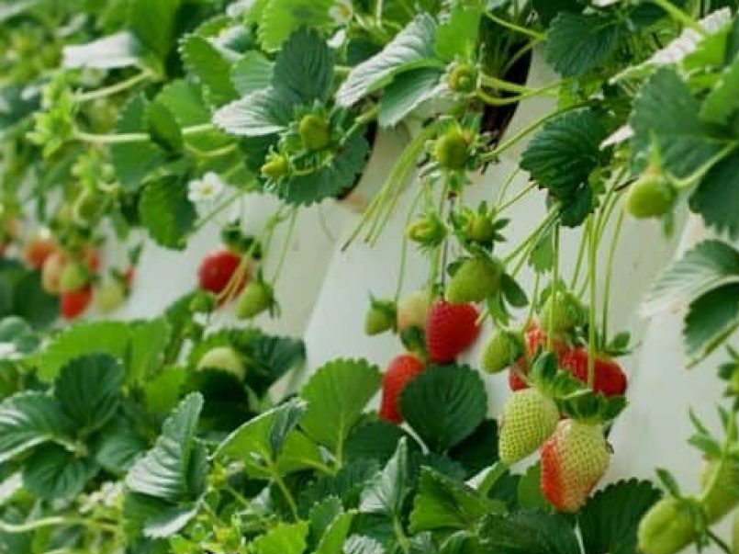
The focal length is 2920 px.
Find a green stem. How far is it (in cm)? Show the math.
Location: (115, 87)
Opposite edges: (75, 101), (152, 73)
Size in pixels = √((152 - 75)² + (101 - 73)²) = 82 px
Actual size ≈ 5.2 cm
Depth = focal length · actual size / size in pixels = 2920 · 5.2 / 82 = 185.2 cm
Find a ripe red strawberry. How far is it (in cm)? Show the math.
Location: (574, 463)
Opposite edges: (559, 509), (586, 422)
Size in pixels = √((586 - 559)² + (509 - 422)²) = 91 px
Actual size ≈ 4.1 cm
Depth = focal length · actual size / size in pixels = 2920 · 4.1 / 91 = 131.6 cm
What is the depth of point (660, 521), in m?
1.196
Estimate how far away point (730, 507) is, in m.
1.203
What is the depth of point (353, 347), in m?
1.629
